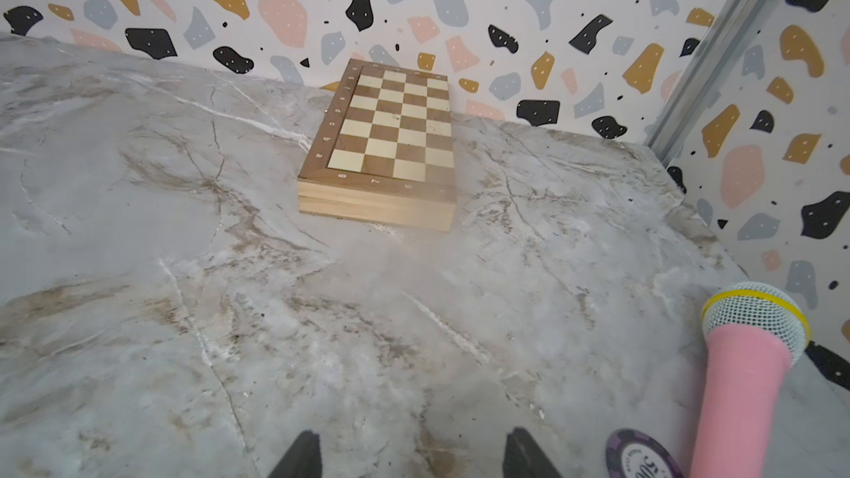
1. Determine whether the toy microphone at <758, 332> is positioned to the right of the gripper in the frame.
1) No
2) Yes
2
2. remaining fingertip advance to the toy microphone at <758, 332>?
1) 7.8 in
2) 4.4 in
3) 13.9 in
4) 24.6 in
2
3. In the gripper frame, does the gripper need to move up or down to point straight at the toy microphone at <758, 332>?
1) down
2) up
1
